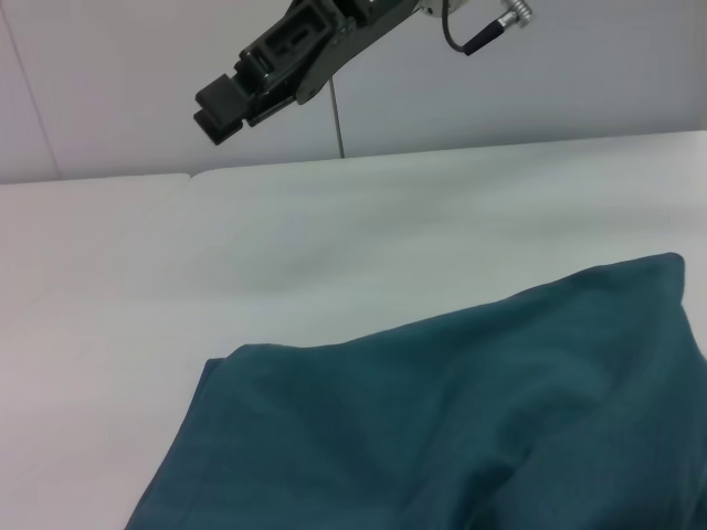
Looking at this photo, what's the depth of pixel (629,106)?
716 mm from the camera.

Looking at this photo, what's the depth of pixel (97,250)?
634 mm from the camera.

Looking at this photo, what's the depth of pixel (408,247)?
537 mm from the camera.

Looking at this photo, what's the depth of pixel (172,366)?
424 mm from the camera.

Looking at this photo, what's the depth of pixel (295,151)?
814 mm from the camera.

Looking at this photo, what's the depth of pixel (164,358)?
435 mm from the camera.

